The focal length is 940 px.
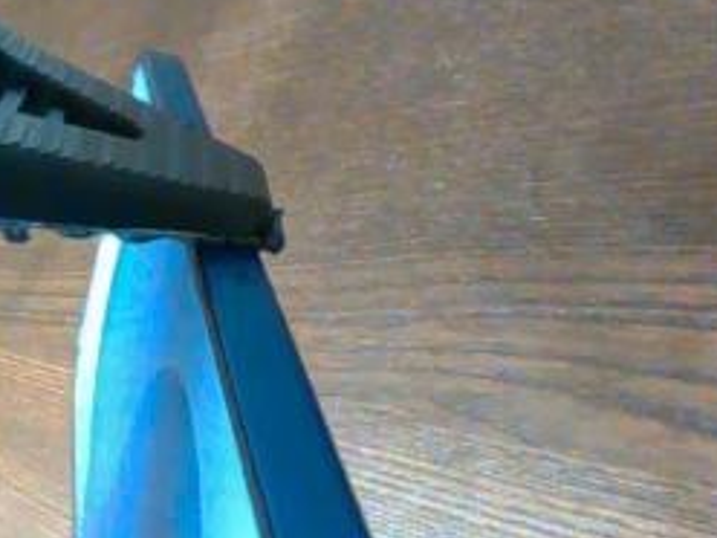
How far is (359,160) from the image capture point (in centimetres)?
26.7

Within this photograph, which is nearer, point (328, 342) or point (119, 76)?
point (328, 342)

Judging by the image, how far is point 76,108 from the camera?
0.305ft

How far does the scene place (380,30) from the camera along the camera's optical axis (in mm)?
271

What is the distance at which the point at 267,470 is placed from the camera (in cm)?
7.2

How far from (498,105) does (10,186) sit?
0.172 meters

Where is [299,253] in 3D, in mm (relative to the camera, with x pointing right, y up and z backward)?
(-18, 5, -277)

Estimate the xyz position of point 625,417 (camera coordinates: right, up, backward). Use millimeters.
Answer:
(54, -30, -200)

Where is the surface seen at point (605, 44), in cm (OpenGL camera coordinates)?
(5.4, 5.0, -21.9)

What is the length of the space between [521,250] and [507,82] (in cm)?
4.3

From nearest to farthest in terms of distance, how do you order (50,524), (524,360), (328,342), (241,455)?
(241,455) → (524,360) → (328,342) → (50,524)

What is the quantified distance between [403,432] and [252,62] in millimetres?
139

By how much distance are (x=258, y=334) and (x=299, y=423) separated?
0.041 ft

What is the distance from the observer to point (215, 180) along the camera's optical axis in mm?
94

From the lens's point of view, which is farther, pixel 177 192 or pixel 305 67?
pixel 305 67

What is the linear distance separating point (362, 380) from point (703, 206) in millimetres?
96

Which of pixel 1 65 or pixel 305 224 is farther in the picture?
pixel 305 224

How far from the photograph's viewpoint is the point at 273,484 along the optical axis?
0.071 meters

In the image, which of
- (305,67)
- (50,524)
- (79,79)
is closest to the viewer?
(79,79)

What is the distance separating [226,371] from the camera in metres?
0.082

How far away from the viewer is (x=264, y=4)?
311 mm

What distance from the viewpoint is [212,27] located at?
0.331 m

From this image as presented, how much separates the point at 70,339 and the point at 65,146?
0.968 ft
